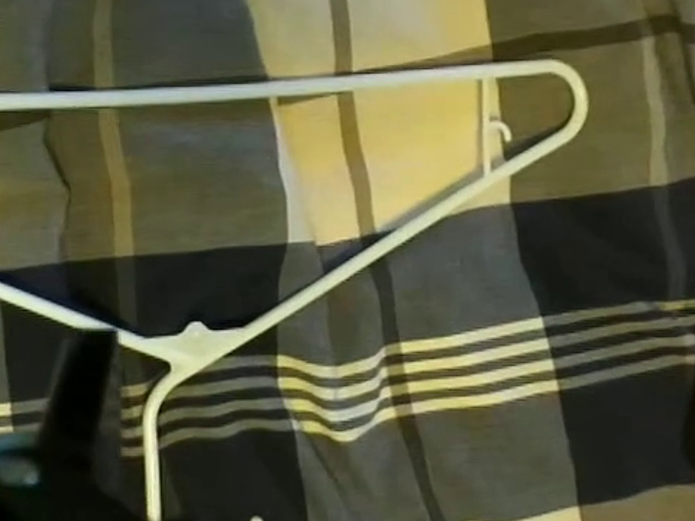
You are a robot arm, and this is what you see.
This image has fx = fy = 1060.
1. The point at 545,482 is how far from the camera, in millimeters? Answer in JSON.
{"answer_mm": 557}
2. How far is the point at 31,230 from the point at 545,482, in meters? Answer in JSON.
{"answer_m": 0.286}
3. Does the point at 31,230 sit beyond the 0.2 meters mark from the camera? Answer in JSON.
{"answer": true}
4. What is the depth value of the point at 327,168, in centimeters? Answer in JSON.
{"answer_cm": 52.6}
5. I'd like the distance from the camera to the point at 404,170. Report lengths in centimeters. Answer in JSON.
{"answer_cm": 53.7}
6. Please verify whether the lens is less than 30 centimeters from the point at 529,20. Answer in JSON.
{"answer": false}
